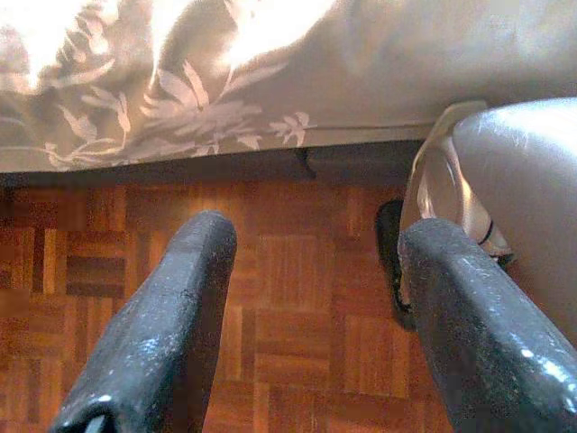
* **wooden parquet floor pixel:** (270, 306)
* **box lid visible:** nope
